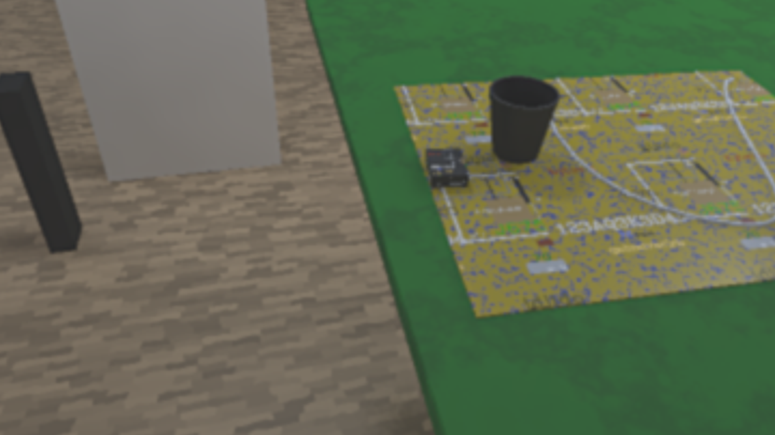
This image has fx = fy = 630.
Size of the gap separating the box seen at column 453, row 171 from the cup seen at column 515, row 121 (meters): 0.040
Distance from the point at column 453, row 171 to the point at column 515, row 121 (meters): 0.086
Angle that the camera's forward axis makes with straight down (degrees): 51
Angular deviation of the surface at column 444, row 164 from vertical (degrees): 88
